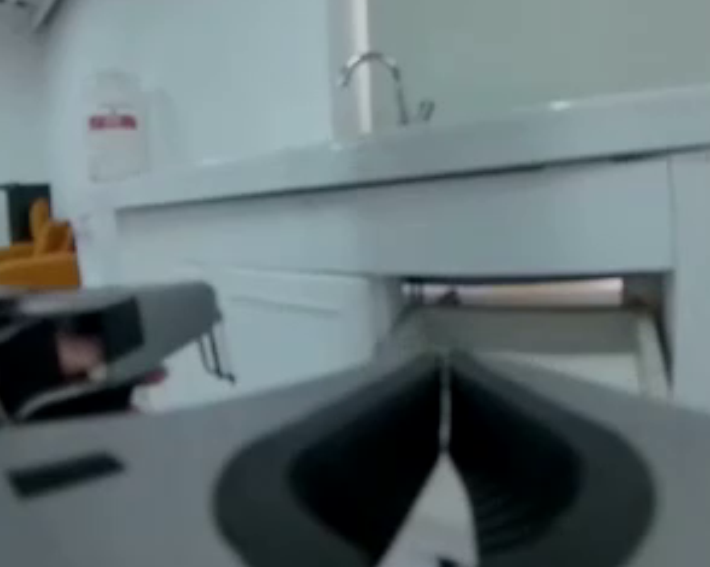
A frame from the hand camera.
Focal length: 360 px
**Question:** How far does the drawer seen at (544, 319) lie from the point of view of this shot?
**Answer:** The drawer seen at (544, 319) sits about 335 millimetres away.

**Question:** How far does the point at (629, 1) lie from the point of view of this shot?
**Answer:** The point at (629, 1) sits about 517 millimetres away.

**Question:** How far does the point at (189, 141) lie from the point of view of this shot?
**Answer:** The point at (189, 141) sits about 1320 millimetres away.

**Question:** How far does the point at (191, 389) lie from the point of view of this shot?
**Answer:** The point at (191, 389) sits about 693 millimetres away.

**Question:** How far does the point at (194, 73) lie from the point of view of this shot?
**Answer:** The point at (194, 73) sits about 1230 millimetres away.

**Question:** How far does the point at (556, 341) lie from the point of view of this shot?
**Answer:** The point at (556, 341) sits about 341 millimetres away.

